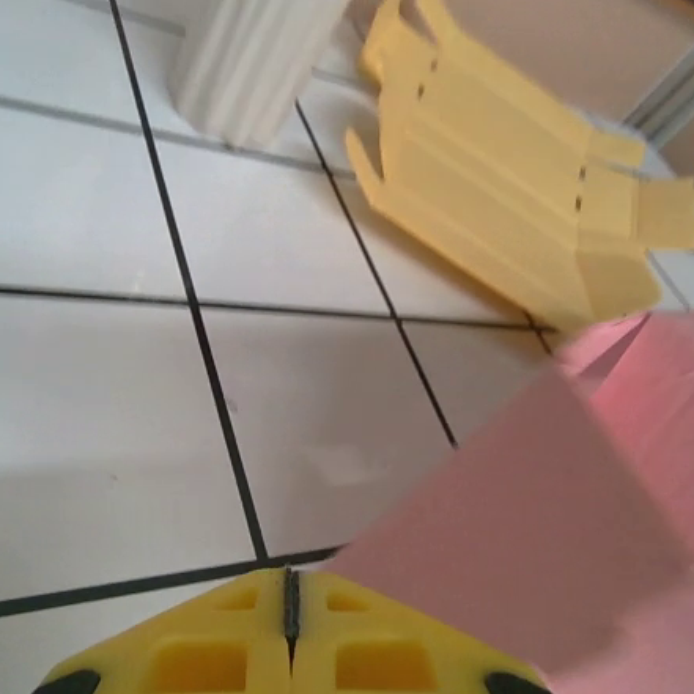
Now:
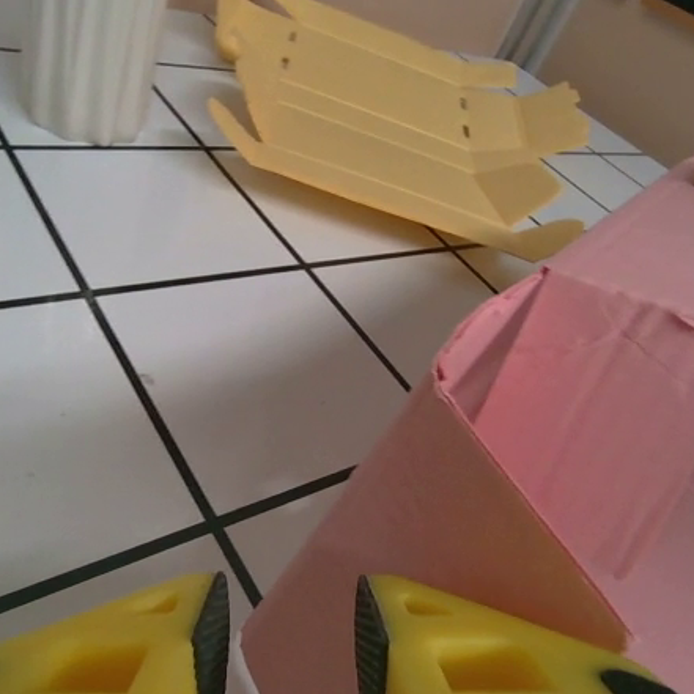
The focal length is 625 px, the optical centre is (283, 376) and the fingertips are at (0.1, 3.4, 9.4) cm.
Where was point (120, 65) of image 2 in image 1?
[278, 75]
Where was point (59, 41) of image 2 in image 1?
[224, 43]
